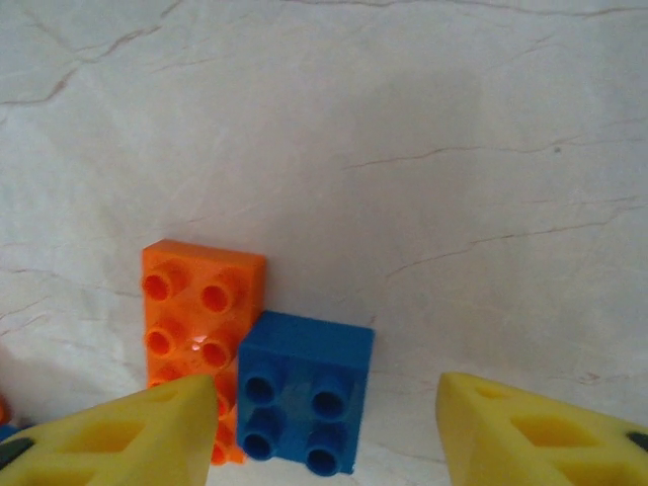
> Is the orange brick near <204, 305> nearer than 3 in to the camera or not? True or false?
false
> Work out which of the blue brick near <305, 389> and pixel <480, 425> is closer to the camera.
pixel <480, 425>
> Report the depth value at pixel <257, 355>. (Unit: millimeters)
95 mm
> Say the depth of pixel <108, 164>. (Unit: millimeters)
109 mm
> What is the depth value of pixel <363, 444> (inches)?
4.6 in
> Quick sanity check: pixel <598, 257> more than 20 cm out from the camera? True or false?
false
